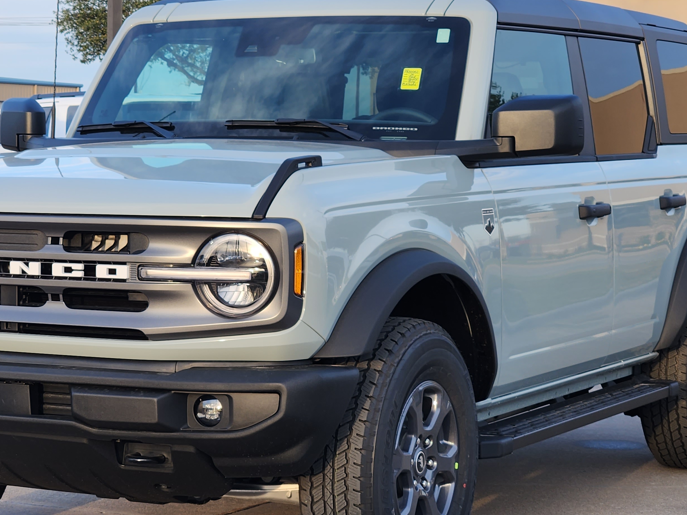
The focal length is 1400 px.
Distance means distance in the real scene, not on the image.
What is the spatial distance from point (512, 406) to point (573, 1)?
6.27ft

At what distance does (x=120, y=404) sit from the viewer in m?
3.85

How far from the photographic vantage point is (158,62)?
5685mm

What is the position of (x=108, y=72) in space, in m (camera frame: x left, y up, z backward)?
(0.97, 0.77, -5.79)

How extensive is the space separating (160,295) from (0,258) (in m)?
0.53

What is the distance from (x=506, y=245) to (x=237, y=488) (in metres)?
1.40

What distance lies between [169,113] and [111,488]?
5.82ft

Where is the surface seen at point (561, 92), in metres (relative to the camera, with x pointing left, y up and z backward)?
(-0.90, 0.68, -5.86)

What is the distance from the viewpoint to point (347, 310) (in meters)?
4.07

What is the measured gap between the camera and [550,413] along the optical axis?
5523 mm

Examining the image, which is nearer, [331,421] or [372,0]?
[331,421]

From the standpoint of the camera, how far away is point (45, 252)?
401cm

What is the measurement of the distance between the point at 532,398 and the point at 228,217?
202cm

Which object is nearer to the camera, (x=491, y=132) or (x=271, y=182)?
(x=271, y=182)

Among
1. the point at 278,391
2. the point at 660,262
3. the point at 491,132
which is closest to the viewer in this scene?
the point at 278,391

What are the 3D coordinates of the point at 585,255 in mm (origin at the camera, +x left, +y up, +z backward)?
(-946, 9, -5544)

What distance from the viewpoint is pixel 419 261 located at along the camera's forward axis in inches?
173

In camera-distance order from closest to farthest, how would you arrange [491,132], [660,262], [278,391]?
[278,391], [491,132], [660,262]

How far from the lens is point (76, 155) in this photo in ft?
15.7

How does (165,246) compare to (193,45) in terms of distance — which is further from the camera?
(193,45)

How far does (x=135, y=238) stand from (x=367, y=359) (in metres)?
0.79

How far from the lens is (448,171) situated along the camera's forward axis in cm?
480

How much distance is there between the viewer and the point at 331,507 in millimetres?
4174
